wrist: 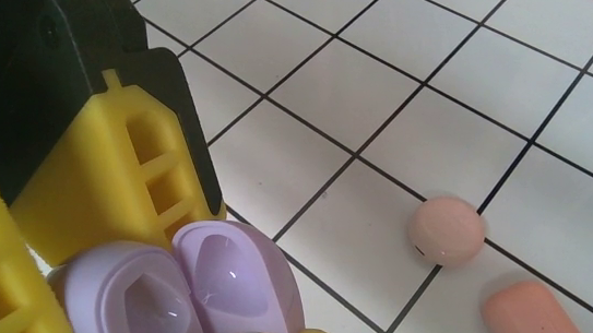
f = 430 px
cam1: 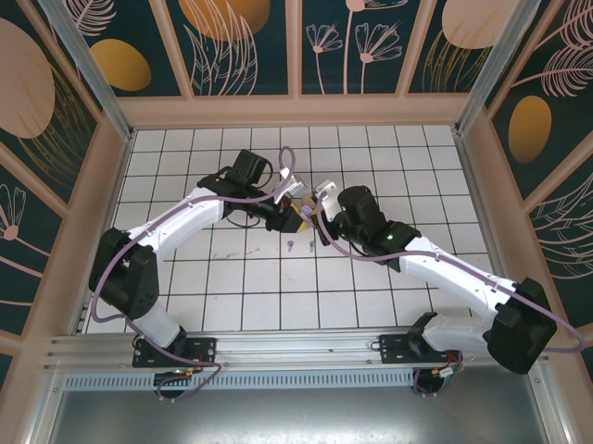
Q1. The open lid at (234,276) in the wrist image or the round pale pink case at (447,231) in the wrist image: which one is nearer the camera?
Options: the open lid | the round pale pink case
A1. the open lid

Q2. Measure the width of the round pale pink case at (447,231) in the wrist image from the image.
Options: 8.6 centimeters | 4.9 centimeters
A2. 4.9 centimeters

